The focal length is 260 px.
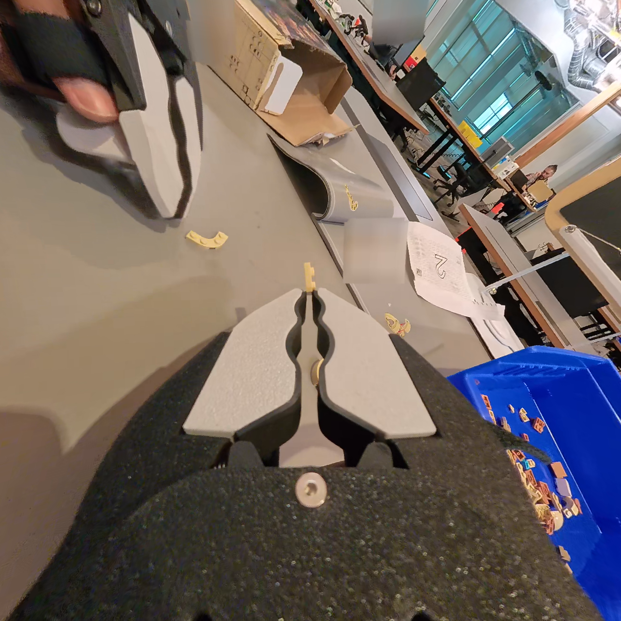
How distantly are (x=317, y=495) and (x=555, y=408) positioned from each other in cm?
49.5

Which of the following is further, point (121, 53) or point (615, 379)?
point (615, 379)

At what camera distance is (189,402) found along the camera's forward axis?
7.0cm

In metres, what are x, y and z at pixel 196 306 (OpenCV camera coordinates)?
(-0.076, -0.002, 0.174)

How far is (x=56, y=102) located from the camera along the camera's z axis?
0.614 feet

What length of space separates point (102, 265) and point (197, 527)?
163mm

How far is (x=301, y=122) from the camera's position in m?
0.415

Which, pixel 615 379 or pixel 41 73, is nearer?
pixel 41 73

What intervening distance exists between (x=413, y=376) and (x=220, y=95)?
0.406 meters

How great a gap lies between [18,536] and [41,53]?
7.91 inches

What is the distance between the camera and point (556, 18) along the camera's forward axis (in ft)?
15.347

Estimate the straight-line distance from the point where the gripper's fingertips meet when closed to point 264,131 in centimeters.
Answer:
30.7

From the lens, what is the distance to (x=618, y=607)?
21.8 cm

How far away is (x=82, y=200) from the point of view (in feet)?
0.542

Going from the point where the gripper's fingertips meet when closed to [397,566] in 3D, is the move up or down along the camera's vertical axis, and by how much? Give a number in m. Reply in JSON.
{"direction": "down", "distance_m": 0.050}

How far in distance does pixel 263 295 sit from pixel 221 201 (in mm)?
98

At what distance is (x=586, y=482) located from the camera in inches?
13.60

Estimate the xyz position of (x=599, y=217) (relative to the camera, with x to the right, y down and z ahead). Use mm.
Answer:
(454, -146, 409)

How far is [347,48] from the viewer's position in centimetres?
212.7

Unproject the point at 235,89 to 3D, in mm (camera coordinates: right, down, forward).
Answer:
(-99, -291, 344)

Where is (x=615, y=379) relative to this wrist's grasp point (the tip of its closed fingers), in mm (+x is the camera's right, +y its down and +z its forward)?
(399, 99, 196)

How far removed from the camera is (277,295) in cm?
22.0

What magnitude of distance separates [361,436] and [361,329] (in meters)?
0.041

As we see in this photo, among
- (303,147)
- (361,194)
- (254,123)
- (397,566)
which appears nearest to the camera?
(397,566)

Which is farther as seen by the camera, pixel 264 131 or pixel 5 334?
pixel 264 131

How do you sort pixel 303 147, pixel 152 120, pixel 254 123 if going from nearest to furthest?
pixel 152 120
pixel 254 123
pixel 303 147

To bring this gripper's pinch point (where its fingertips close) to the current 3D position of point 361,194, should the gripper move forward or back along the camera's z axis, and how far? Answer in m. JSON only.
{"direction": "forward", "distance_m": 0.173}
